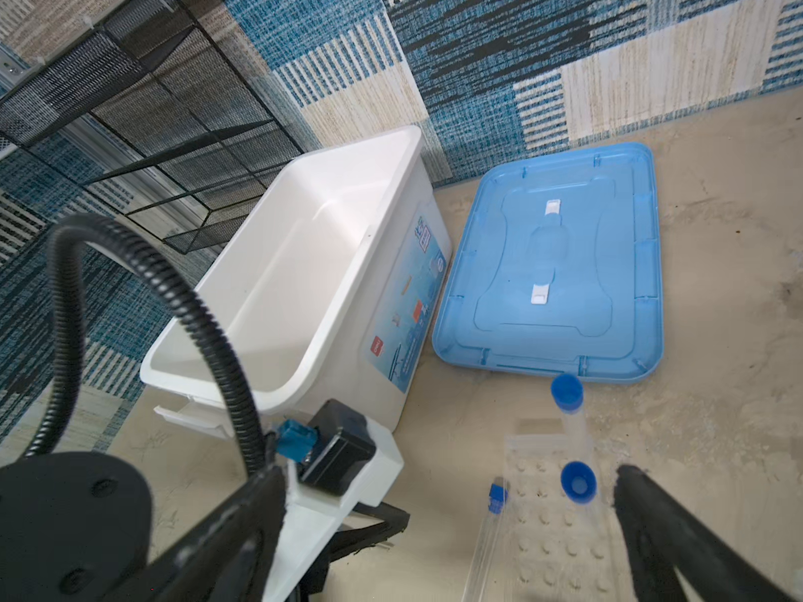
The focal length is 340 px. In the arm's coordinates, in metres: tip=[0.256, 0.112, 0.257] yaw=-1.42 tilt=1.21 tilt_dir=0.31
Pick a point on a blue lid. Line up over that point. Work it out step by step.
Blue lid: at (554, 287)
Going straight down, the gripper lands at: (566, 563)
Offset right in the picture ≈ 0.044 m (as if seen from straight overhead; perspective puts the point's pixel left of the landing spot)
Offset up in the picture ≈ 0.246 m
Picture right, in the arm's axes = (cos(yaw), sin(yaw)) = (cos(-1.42), sin(-1.42)) = (0.150, -0.989)
Picture up, in the arm's axes = (-sin(yaw), cos(yaw)) = (0.989, 0.150)
Move = offset right × picture right + offset up × picture up = 0.044 × (0.150, -0.989) + 0.246 × (0.989, 0.150) = (0.250, -0.007) m
New position = tip + move = (0.256, 0.112) + (0.250, -0.007) = (0.506, 0.105) m
Length of the move = √(0.250² + (-0.007)²) = 0.250 m
Lined up already (within 0.02 m)? 0.250 ≥ 0.02, so no
